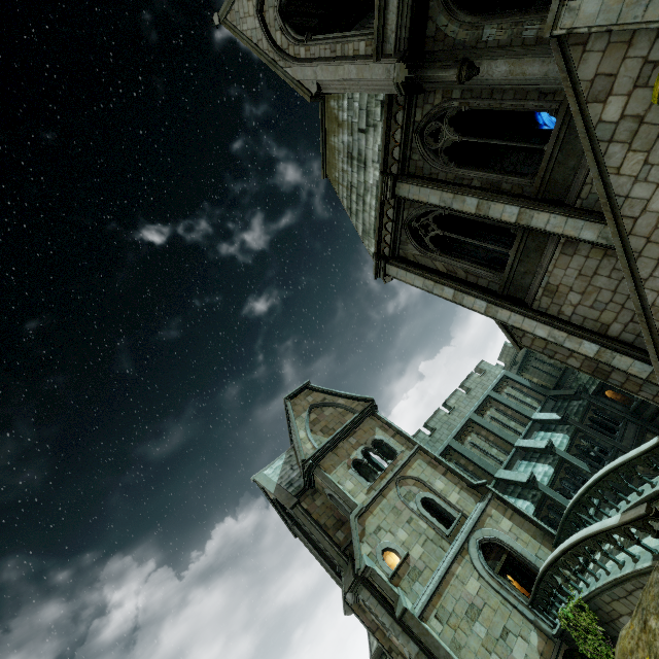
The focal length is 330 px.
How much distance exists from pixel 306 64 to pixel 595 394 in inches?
1120

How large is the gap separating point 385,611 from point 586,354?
15017 millimetres

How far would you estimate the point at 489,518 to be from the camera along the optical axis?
56.3 ft

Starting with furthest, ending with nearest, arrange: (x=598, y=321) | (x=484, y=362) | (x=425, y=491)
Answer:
(x=484, y=362), (x=425, y=491), (x=598, y=321)

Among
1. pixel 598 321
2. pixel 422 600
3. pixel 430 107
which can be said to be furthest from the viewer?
pixel 422 600

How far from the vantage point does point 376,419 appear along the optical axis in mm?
22438

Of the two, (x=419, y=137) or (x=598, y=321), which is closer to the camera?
(x=598, y=321)

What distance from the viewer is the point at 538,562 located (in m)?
15.5

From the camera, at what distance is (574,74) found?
6336 mm

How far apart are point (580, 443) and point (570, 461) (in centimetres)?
229

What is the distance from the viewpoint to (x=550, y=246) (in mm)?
10164

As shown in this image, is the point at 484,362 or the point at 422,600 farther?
the point at 484,362

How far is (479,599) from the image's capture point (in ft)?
47.7

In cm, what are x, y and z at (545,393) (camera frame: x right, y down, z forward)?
(1758, 525, 2686)

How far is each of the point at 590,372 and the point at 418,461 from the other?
1174 cm

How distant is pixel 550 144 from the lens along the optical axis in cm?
902

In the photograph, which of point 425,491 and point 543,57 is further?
point 425,491

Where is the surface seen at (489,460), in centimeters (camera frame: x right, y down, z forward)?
(1099, 901, 2261)

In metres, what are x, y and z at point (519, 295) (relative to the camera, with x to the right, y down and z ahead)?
(6.70, -1.22, 11.62)

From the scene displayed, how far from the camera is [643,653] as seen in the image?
4.11 m

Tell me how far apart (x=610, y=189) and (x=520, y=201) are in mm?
3285

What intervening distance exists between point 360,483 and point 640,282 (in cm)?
1623

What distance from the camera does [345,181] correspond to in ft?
53.7
